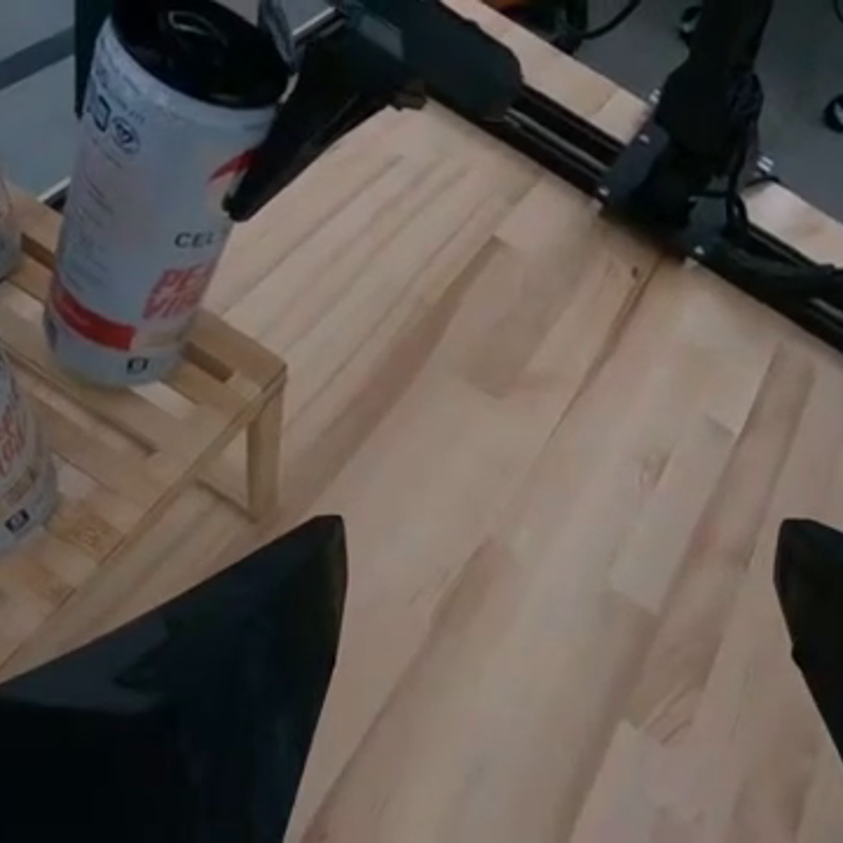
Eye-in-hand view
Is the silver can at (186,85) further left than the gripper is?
yes
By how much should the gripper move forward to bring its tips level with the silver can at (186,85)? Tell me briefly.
About 6.1 inches along the axis.
